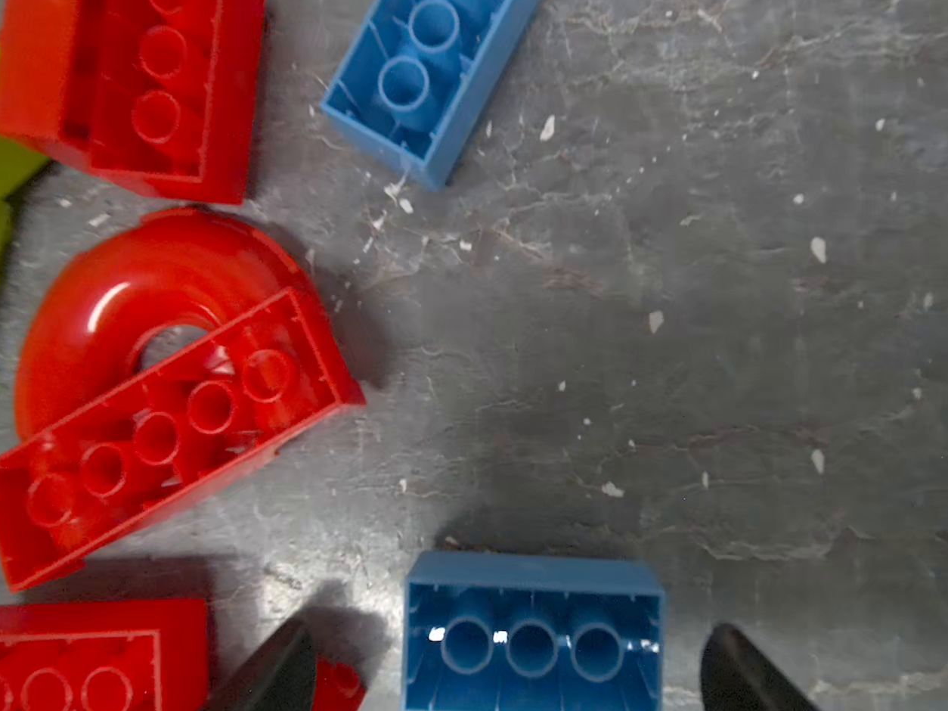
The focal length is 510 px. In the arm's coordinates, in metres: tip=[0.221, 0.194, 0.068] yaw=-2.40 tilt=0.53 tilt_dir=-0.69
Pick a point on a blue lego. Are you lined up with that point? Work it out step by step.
Blue lego: at (534, 637)
Where the gripper would land: (517, 578)
Offset right in the image ≈ 0.004 m
Offset up in the image ≈ -0.015 m
Image right, in the arm's axes = (cos(yaw), sin(yaw)) = (cos(-2.40), sin(-2.40)) = (-0.737, -0.675)
Image up, in the arm's axes = (-sin(yaw), cos(yaw)) = (0.675, -0.737)
Move = offset right · image right + offset up · image up = 0.004 · (-0.737, -0.675) + (-0.015) · (0.675, -0.737) = (-0.013, 0.008) m
New position = tip + move = (0.221, 0.194) + (-0.013, 0.008) = (0.208, 0.202) m
Distance to move = √((-0.013)² + 0.008²) = 0.015 m
Lined up (within 0.02 m)? 0.015 < 0.02, so yes
